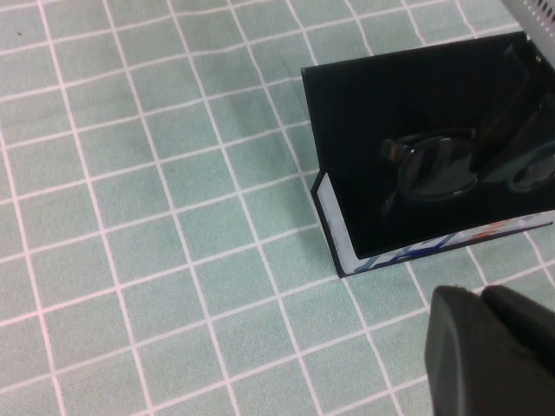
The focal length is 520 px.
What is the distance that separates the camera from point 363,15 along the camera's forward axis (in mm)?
446

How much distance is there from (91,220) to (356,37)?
0.844ft

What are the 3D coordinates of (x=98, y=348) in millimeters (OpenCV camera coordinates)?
(-110, 83, 329)

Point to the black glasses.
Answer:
[438,169]

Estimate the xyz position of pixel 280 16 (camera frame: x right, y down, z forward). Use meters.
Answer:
(0.005, -0.167, 0.438)

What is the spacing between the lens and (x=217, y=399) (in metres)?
0.325

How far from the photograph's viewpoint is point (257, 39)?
1.402 ft

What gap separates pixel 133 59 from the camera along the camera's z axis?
1.341 ft

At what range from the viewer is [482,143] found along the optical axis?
0.301 metres

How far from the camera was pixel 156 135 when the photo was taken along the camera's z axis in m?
0.387

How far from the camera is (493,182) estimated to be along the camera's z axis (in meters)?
0.348

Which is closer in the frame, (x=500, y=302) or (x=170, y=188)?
(x=500, y=302)

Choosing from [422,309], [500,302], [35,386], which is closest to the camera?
[500,302]

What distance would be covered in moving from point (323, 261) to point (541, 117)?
0.165 m

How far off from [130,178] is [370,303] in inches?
7.45

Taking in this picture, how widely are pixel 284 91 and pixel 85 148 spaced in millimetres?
156

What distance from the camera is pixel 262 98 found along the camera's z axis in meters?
0.408
